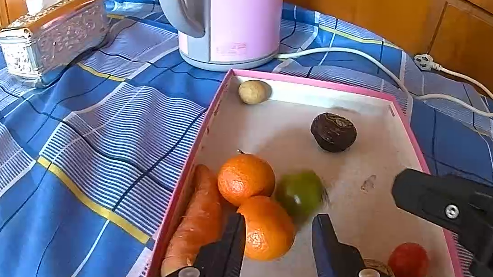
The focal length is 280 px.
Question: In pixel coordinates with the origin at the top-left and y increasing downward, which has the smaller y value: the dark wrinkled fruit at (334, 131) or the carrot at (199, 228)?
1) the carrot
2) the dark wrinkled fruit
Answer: 2) the dark wrinkled fruit

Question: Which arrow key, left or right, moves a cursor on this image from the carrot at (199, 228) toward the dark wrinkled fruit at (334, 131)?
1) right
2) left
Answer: 1) right

